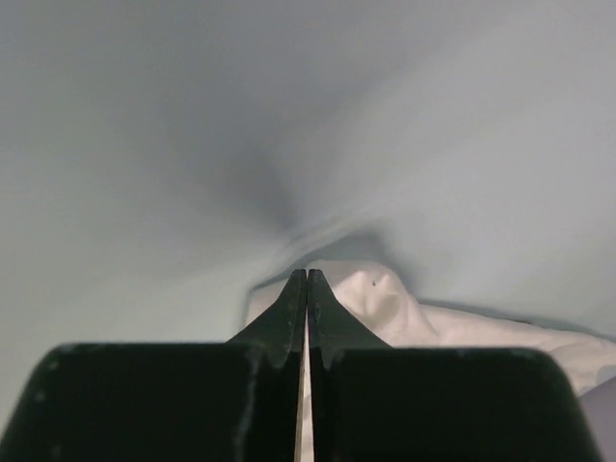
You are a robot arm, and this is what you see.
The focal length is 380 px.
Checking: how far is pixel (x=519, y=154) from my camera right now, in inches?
6.8 inches.
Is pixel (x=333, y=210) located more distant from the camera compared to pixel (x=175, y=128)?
yep
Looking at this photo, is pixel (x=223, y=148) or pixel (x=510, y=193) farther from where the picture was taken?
Probably pixel (x=510, y=193).
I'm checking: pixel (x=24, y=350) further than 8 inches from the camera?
nope
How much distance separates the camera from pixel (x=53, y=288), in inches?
Looks like 5.1 inches.
